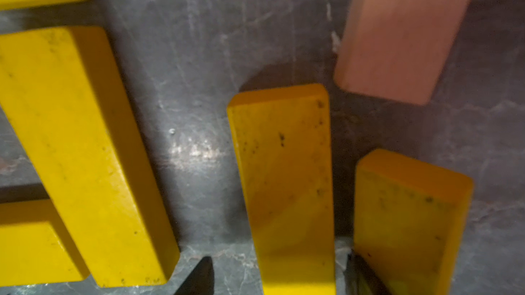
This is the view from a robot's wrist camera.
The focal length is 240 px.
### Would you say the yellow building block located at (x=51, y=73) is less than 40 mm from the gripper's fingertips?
no

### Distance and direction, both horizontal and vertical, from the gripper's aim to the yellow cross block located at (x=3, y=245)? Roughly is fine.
left 107 mm, then up 10 mm

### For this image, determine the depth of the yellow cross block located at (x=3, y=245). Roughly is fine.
approx. 94 mm

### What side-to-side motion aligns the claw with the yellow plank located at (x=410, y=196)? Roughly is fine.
right 37 mm

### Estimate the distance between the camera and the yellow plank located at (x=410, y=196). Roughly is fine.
approx. 69 mm

